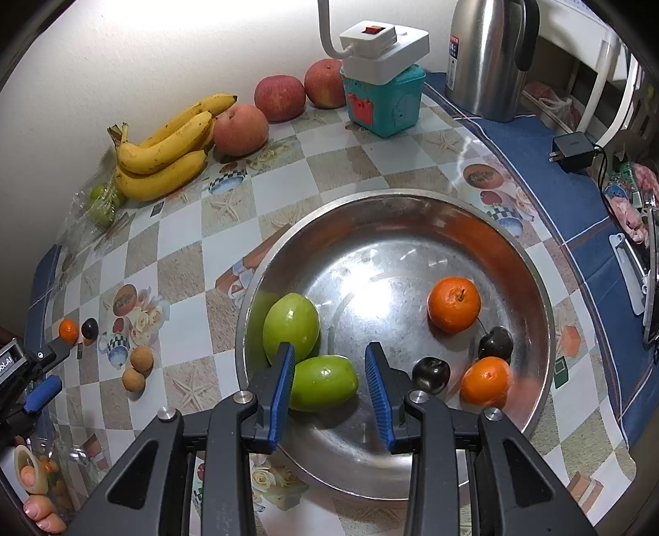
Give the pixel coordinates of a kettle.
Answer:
[487, 56]

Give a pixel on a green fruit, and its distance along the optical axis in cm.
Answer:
[325,383], 14.4 cm

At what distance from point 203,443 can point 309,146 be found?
0.299 metres

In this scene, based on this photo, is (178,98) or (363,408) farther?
(178,98)

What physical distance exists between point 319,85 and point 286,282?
27.7 cm

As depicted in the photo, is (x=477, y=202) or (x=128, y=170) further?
(x=128, y=170)

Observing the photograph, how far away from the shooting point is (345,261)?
0.684 ft

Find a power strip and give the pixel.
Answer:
[389,59]

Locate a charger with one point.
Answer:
(572, 150)

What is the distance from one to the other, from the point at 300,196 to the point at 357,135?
0.381 feet

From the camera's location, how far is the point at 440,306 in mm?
157

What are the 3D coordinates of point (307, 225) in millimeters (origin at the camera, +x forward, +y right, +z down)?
(194, -16, -33)

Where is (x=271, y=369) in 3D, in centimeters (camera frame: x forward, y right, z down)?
(9.4, -2.3, 4.0)

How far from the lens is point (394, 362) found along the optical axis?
171 mm

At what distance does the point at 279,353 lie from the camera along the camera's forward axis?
10.7 cm

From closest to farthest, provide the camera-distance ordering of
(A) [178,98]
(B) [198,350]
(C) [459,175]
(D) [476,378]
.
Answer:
(D) [476,378] < (B) [198,350] < (C) [459,175] < (A) [178,98]

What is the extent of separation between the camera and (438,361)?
150 mm

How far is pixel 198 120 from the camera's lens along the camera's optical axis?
0.848 ft

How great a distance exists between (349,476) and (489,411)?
116mm

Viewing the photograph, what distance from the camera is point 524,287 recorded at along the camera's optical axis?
155mm

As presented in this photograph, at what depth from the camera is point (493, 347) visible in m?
0.147

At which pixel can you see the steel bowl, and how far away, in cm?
[412,198], 19.3 cm
